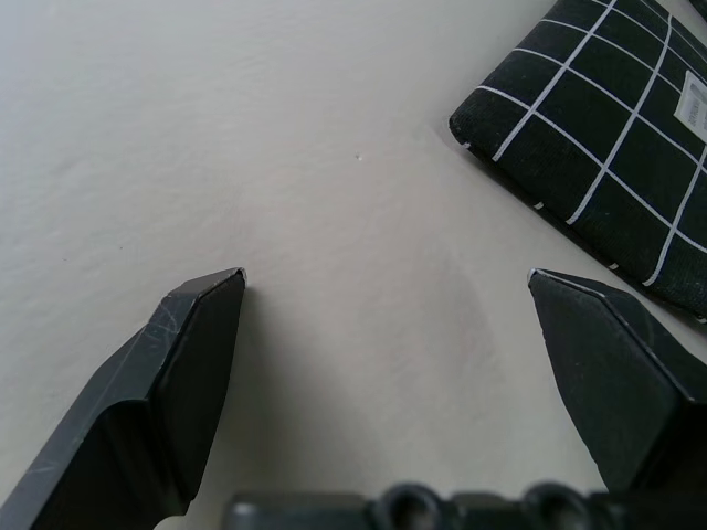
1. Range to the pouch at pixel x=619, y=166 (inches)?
approx. 6.4 in
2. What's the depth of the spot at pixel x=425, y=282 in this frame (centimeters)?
approx. 12.4 cm
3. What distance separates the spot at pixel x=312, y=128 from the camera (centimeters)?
approx. 13.4 cm
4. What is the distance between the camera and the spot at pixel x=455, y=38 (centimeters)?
approx. 18.8 cm
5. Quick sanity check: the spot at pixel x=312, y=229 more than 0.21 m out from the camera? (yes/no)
no
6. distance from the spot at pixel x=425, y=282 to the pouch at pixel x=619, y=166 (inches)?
approx. 3.9 in
